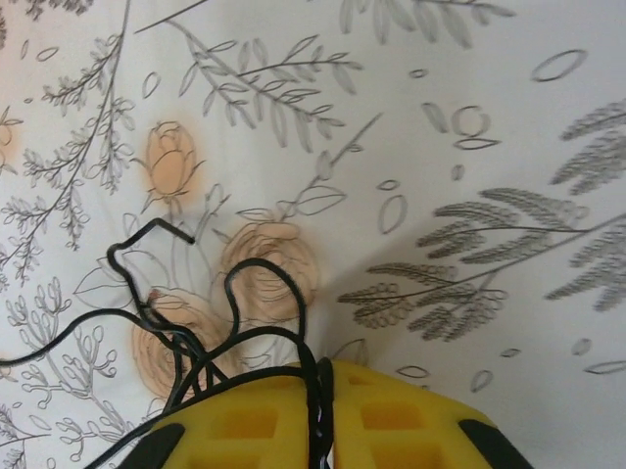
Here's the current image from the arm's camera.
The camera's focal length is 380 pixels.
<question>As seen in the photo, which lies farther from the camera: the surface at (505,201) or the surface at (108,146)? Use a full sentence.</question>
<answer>Between the surface at (505,201) and the surface at (108,146), the object deeper in the scene is the surface at (108,146).</answer>
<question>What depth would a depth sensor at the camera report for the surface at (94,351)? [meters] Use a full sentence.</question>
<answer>The surface at (94,351) has a depth from the camera of 0.126 meters.</answer>
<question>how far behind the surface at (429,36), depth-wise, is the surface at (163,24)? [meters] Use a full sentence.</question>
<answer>Along the optical axis, the surface at (163,24) lies beyond the surface at (429,36) by 0.021 meters.</answer>
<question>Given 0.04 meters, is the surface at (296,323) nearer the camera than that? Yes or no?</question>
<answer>no</answer>
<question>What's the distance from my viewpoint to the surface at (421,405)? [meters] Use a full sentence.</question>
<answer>The range from the camera to the surface at (421,405) is 0.069 meters.</answer>
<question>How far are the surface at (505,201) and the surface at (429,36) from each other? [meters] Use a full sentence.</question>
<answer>The direct distance between the surface at (505,201) and the surface at (429,36) works out to 0.035 meters.</answer>
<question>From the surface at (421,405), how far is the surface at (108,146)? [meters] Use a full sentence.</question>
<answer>The surface at (421,405) and the surface at (108,146) are 0.103 meters apart.</answer>
